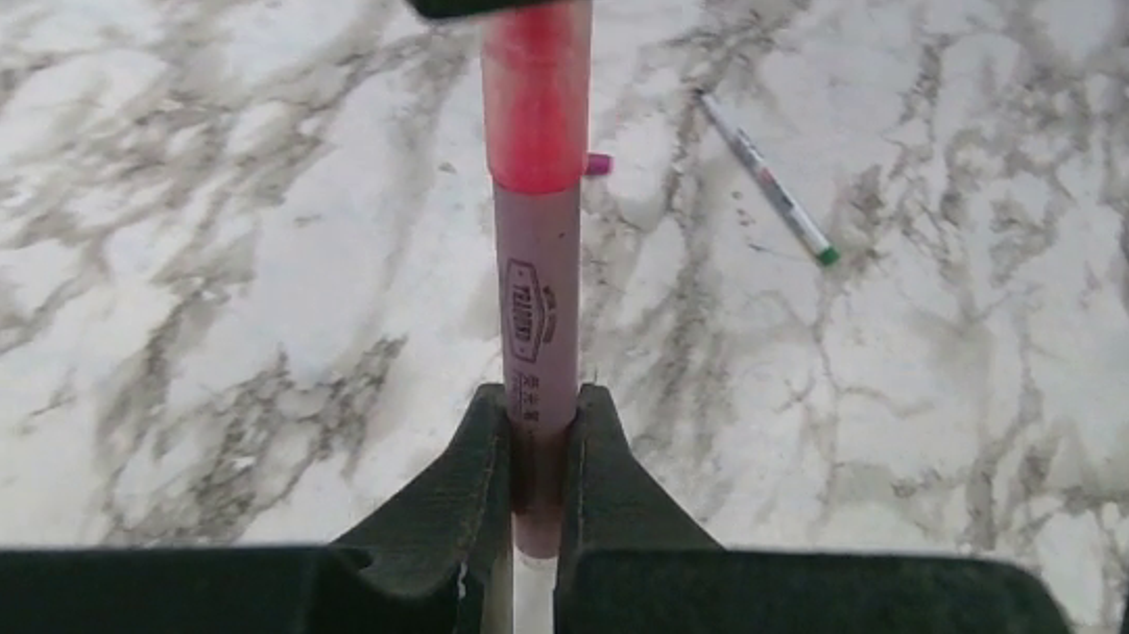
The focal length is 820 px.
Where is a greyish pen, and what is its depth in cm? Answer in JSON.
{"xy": [766, 180], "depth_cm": 48.1}
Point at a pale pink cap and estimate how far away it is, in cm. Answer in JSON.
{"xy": [537, 94], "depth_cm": 9.3}
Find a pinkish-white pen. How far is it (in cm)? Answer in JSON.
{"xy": [537, 293], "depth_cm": 10.9}
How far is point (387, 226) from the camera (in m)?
0.429
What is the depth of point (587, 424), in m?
0.122
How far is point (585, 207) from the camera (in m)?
0.456
